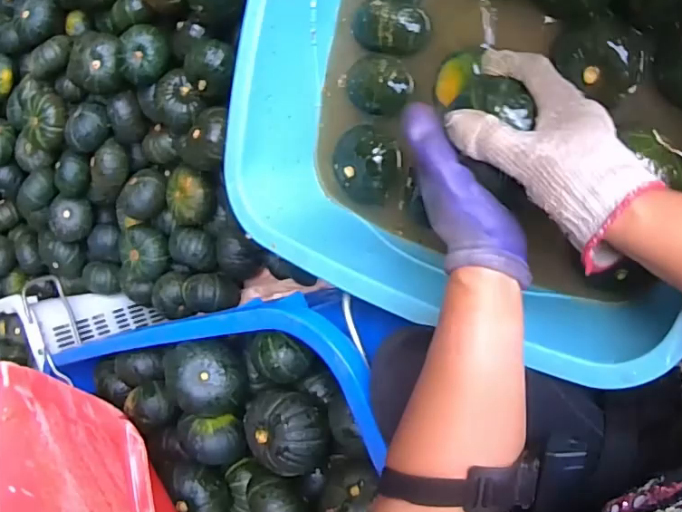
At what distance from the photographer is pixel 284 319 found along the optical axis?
1.627 ft

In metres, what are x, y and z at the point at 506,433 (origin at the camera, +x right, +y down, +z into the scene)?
(0.105, 0.122, 0.349)

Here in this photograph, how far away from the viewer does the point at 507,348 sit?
37.0cm

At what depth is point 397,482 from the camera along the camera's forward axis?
0.354m

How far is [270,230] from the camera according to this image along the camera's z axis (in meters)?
0.527

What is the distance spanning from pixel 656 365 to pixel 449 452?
16.5 centimetres

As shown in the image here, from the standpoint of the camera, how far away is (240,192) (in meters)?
0.541

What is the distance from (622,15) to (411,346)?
12.97 inches

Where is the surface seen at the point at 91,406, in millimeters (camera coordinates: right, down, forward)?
(-279, 174, 561)

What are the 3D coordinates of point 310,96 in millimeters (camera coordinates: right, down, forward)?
(-35, -170, 585)

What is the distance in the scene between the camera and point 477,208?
0.363 meters

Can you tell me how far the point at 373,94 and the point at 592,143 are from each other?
0.946ft

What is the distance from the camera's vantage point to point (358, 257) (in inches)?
20.24

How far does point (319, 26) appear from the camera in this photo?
554 millimetres

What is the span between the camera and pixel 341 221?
22.54 inches
